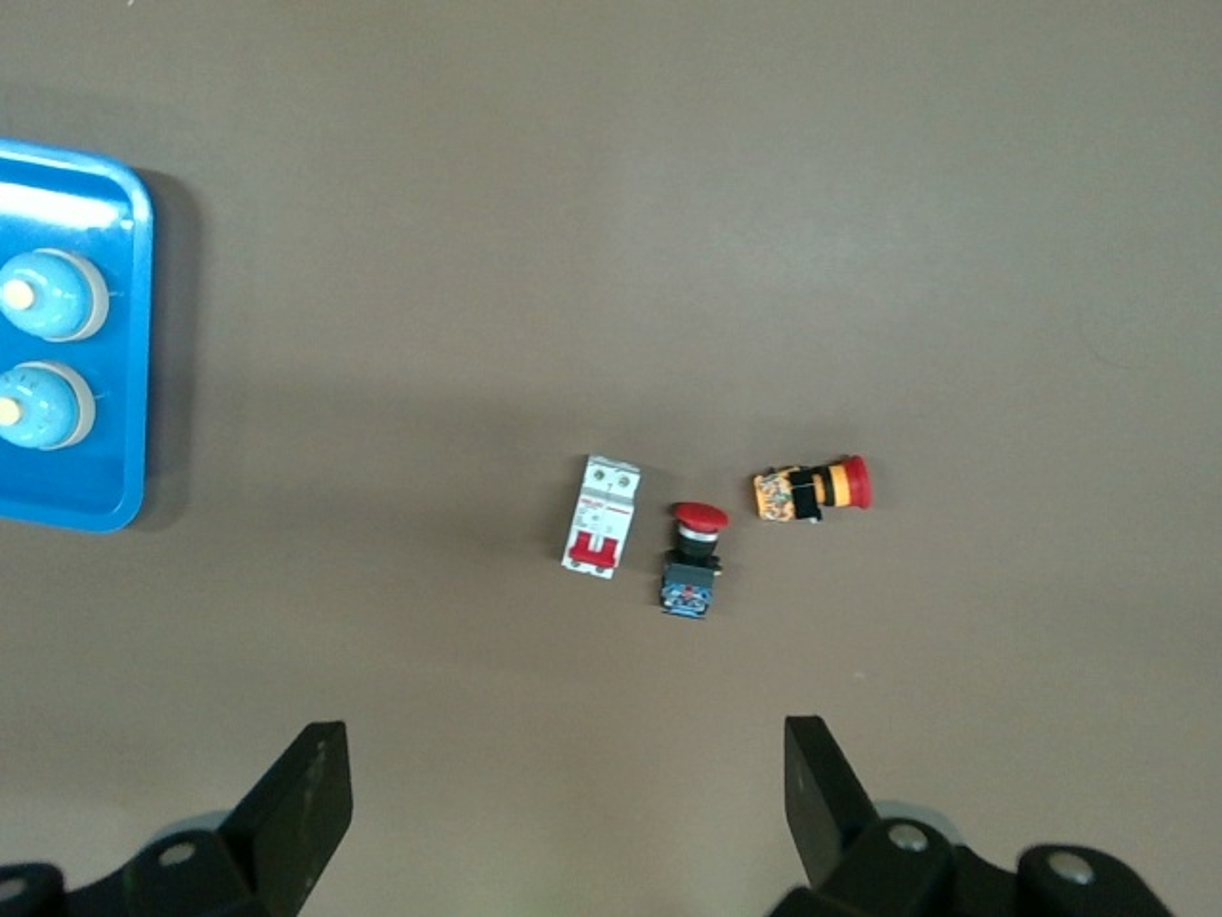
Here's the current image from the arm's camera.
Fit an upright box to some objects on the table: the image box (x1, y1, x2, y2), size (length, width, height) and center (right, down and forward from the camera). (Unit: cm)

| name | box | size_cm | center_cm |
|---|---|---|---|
| white circuit breaker | [563, 455, 640, 579] | [7.8, 3.7, 6.8] | [-0.6, 4.0, 51.2] |

